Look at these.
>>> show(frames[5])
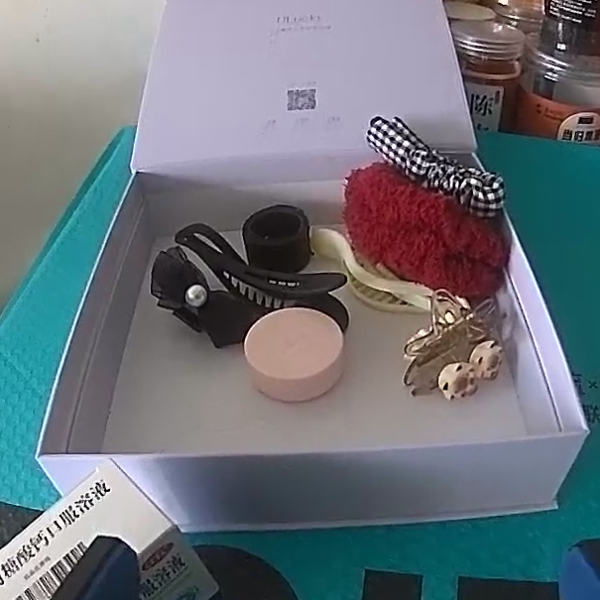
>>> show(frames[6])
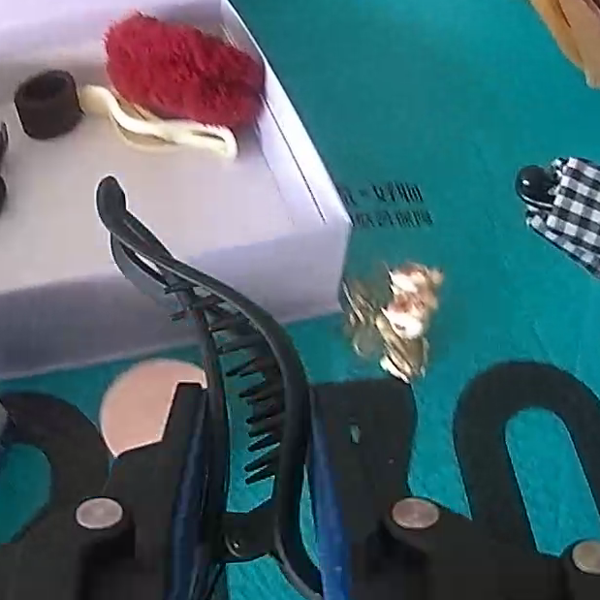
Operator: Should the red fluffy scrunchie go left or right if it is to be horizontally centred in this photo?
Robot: right
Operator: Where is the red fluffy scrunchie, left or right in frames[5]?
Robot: right
